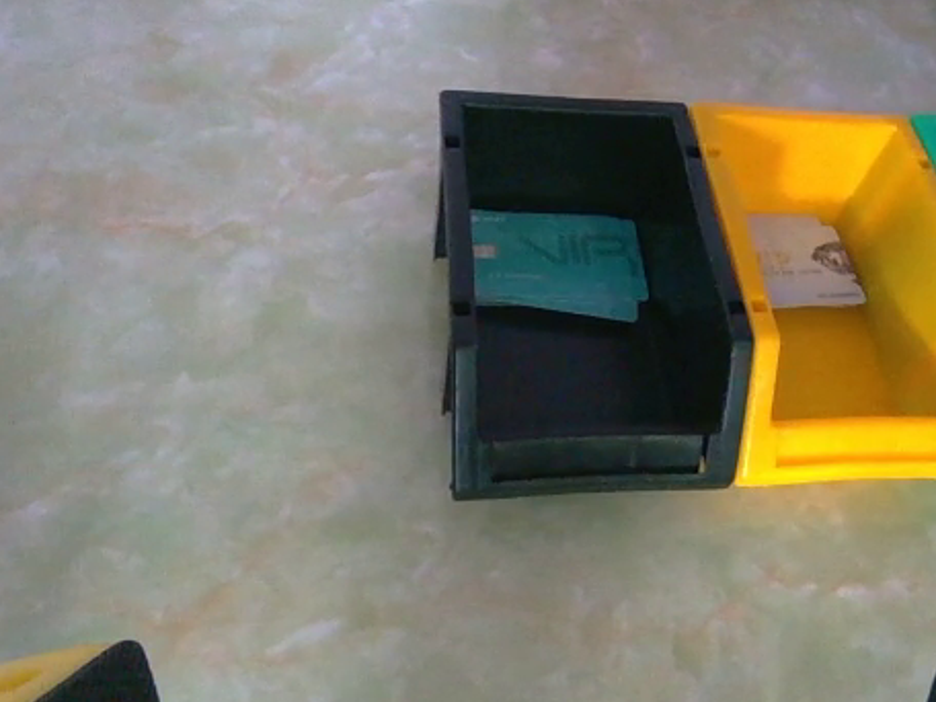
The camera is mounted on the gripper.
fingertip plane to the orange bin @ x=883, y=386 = 291 millimetres
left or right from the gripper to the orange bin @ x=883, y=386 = right
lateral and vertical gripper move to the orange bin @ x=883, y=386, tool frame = right 171 millimetres / down 128 millimetres
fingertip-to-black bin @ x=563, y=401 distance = 286 millimetres
